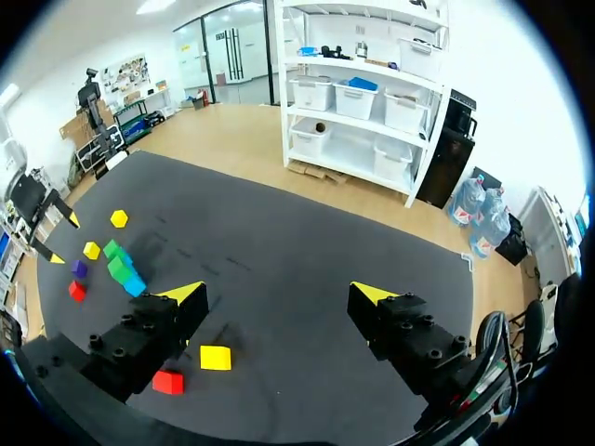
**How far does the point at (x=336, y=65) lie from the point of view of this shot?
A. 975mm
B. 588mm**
A.

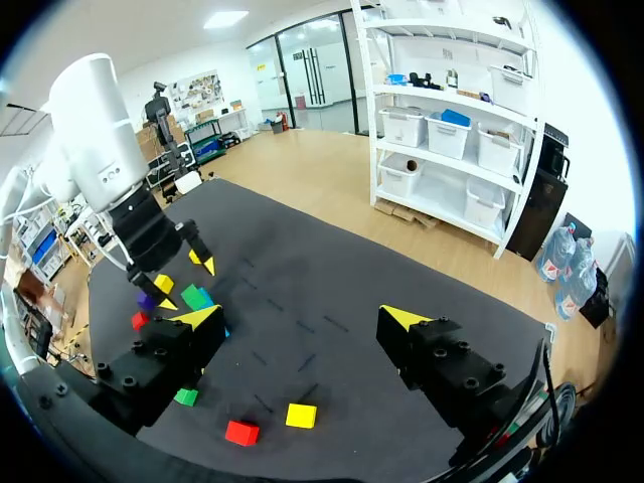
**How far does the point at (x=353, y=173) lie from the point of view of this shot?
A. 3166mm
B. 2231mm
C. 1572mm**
B.

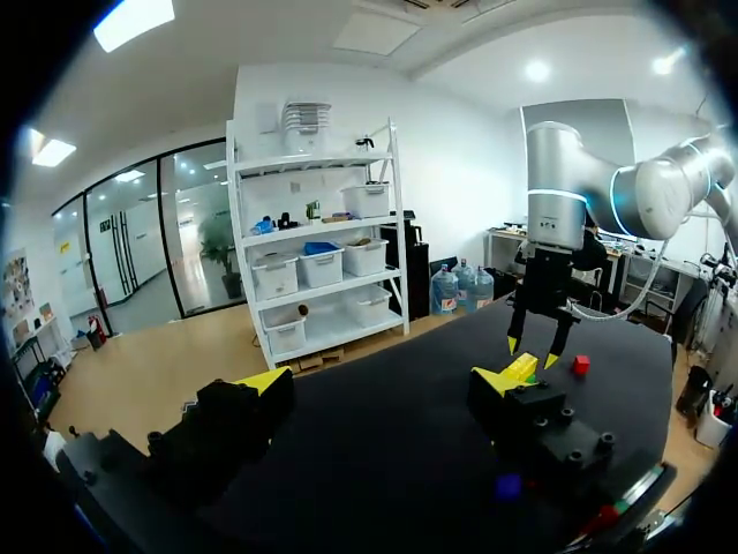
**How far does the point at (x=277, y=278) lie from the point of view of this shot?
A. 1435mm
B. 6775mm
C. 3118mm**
A.

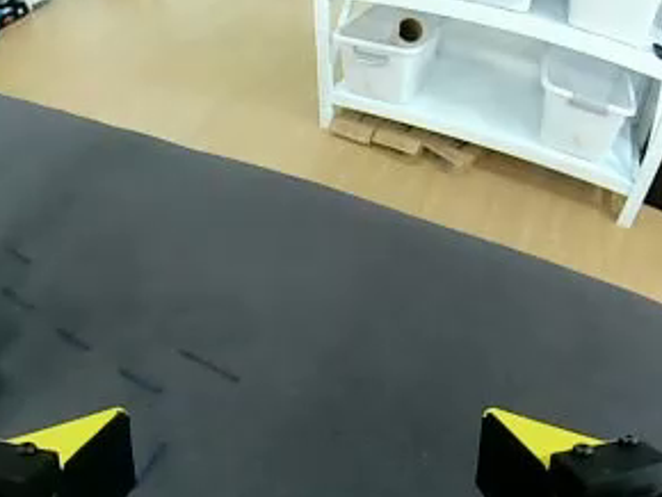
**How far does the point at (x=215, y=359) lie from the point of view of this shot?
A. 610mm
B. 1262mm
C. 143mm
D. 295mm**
D.

